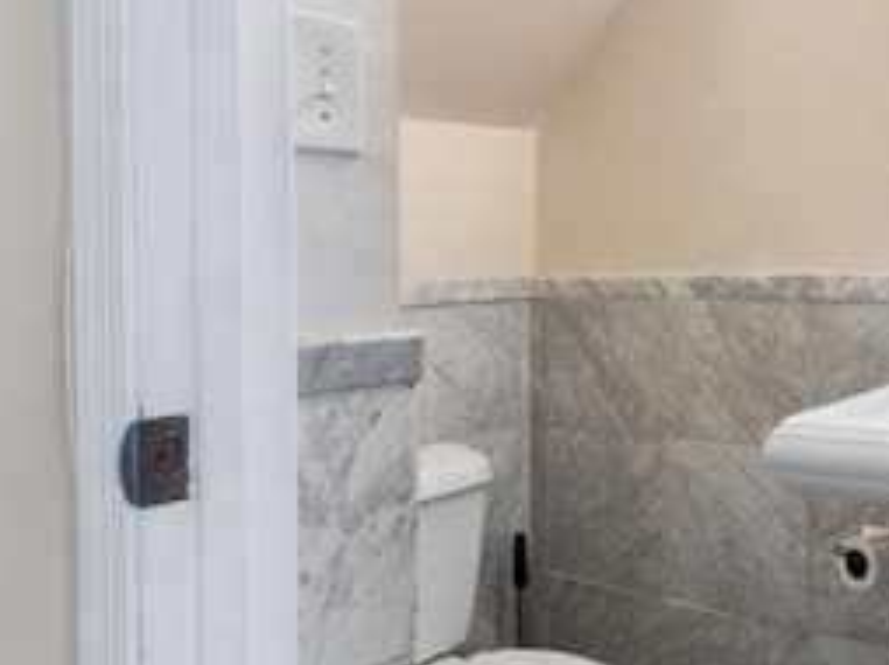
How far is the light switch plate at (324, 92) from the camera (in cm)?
91.6
